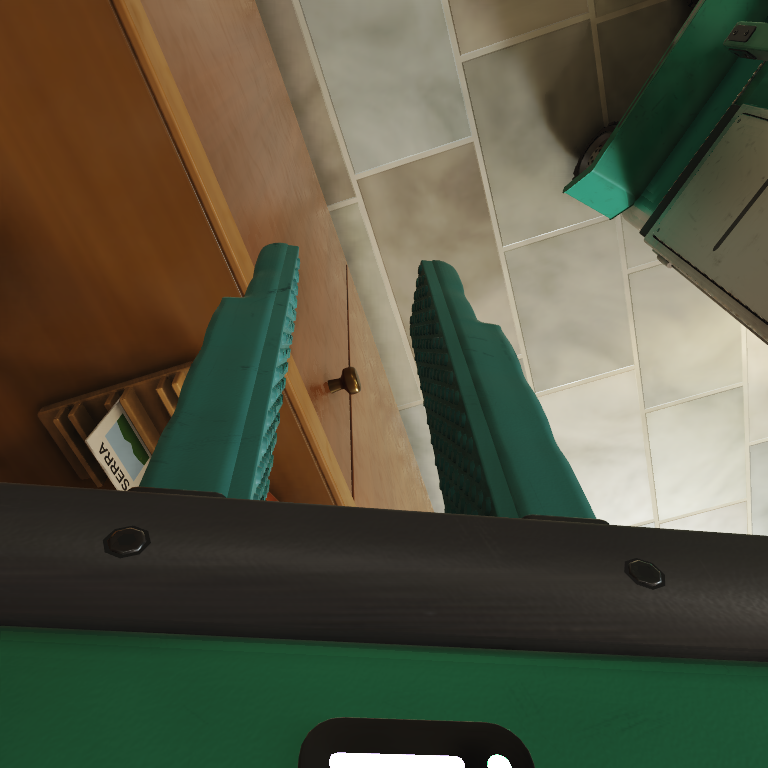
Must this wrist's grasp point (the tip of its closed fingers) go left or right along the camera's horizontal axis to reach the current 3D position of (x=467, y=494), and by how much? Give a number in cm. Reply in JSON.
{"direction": "right", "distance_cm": 2.4}

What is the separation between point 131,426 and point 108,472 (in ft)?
0.122

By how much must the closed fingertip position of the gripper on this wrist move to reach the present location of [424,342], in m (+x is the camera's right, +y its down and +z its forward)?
(0.020, 0.018, -0.027)

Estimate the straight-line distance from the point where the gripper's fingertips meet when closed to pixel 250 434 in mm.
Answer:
104

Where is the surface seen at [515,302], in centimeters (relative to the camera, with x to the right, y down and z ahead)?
(23.8, -14.7, 119.3)

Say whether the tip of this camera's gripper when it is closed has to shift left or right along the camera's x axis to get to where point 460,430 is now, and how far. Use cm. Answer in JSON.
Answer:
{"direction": "right", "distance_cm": 2.4}

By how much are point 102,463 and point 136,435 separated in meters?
0.037

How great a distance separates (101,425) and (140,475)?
0.043 meters

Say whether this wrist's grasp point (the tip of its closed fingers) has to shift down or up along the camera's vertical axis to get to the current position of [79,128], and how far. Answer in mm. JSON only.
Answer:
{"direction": "up", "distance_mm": 104}

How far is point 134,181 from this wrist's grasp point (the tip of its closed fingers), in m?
0.215

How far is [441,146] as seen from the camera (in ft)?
3.452

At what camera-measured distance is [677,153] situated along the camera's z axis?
0.920m

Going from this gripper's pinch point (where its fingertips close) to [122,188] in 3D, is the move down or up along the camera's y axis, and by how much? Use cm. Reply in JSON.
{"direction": "up", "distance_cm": 7.7}

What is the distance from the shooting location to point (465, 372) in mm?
140

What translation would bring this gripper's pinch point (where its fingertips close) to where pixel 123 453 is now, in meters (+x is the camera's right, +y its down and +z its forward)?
(-0.148, 0.072, 0.191)

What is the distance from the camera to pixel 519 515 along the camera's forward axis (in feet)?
0.329

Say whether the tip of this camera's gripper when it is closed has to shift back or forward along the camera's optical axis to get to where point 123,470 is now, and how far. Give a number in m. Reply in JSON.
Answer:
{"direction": "forward", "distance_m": 0.188}

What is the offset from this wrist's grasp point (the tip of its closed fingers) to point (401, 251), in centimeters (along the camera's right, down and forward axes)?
(3.9, -19.8, 92.7)

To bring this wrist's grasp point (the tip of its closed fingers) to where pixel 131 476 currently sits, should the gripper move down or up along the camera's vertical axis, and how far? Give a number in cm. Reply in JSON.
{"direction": "down", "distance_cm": 8.6}

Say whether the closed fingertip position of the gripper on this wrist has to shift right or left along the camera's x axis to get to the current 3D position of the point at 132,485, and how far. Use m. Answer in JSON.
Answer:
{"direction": "left", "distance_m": 0.144}
